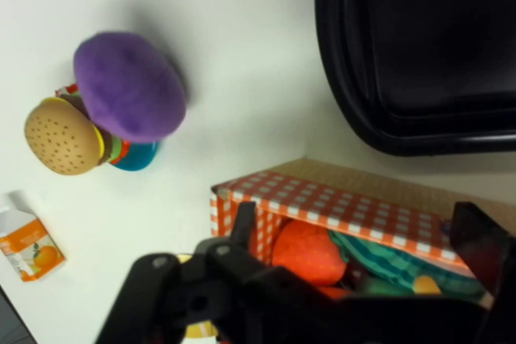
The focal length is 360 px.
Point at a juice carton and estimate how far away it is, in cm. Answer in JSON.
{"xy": [29, 245], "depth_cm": 47.0}
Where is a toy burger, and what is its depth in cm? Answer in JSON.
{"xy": [63, 136], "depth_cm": 29.2}
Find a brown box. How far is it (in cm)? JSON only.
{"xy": [330, 201], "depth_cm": 20.3}
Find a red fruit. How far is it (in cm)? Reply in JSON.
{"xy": [308, 252], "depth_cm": 25.5}
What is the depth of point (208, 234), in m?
0.373
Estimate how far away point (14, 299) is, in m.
0.626
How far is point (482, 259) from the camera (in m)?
0.135
